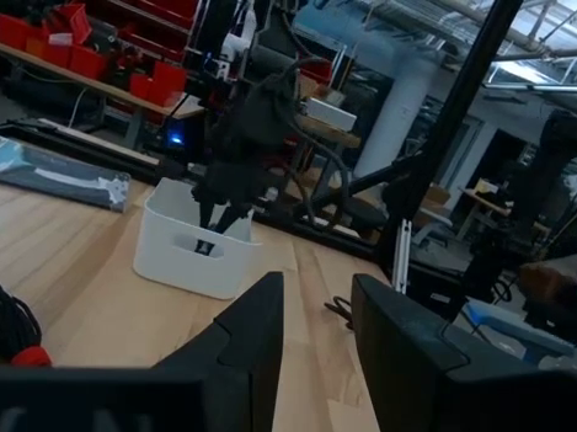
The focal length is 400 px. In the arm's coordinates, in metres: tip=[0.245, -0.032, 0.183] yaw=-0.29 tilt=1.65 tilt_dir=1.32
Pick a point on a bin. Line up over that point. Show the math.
Bin: at (197, 241)
Going straight down, the gripper lands: below the image
Error right in the image ≈ -0.069 m
Error up in the image ≈ 0.326 m
Image right, in the arm's axes = (cos(yaw), sin(yaw)) = (cos(-0.29), sin(-0.29)) = (0.958, -0.286)
Image up, in the arm's axes = (-sin(yaw), cos(yaw)) = (0.286, 0.958)
Move = error right * image right + error up * image up = -0.069 * (0.958, -0.286) + 0.326 * (0.286, 0.958) = (0.027, 0.332) m
Target = tip + move = (0.245, -0.032) + (0.027, 0.332) = (0.272, 0.300) m
Length of the move = sqrt(0.027^2 + 0.332^2) = 0.333 m
Already lined up (within 0.02 m)? 0.333 >= 0.02, so no
